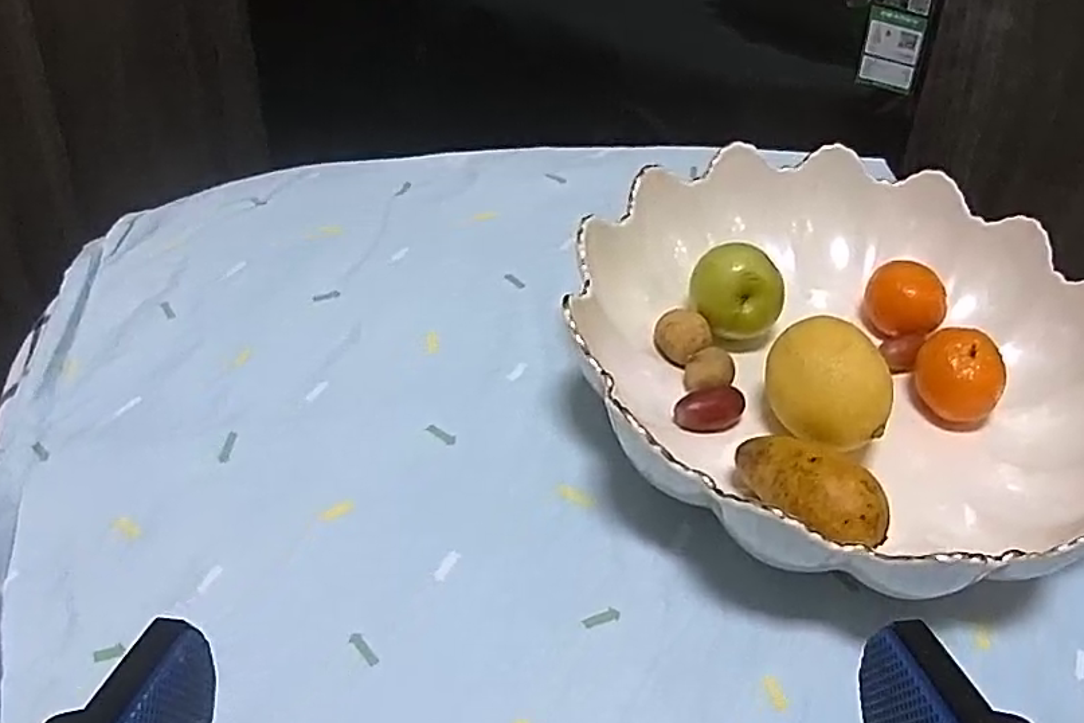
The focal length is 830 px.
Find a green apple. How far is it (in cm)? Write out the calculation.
Pixel: (735, 288)
Edges: (737, 242), (737, 348)
Size in the image = 348 - 242 = 106 px
Physical size ≈ 5.2 cm
Distance = focal length × physical size / size in the image = 830 × 5.2 / 106 = 40.7 cm
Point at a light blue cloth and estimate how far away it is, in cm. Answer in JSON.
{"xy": [347, 492], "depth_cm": 34.4}
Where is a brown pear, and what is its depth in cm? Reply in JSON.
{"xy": [811, 488], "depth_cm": 28.4}
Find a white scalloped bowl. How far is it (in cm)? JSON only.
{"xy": [1016, 477], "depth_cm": 34.1}
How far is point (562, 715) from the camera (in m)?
0.28
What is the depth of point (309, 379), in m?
0.39
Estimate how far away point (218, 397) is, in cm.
37.8
